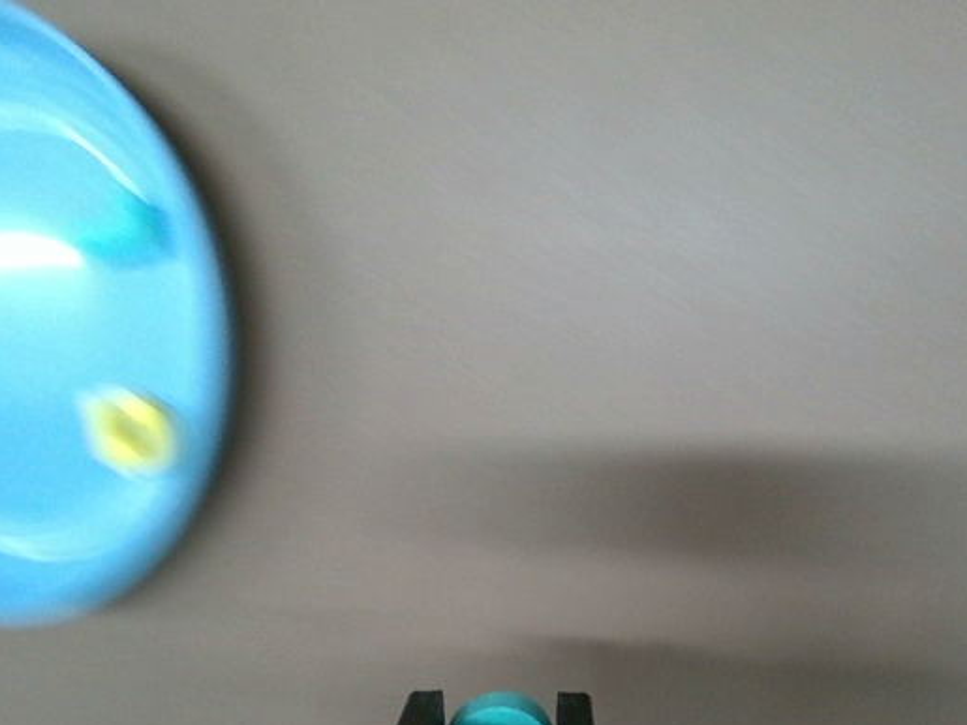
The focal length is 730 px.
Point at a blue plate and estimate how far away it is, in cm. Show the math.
Location: (83, 342)
Edges: (83, 51), (83, 611)
Span in the image = 611 - 51 = 560 px
Actual span ≈ 17.1 cm
Distance = focal length * actual span / span in the image = 730 * 17.1 / 560 = 22.3 cm
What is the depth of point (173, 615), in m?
0.26
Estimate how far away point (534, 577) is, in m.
0.23
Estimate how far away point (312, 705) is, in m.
0.25
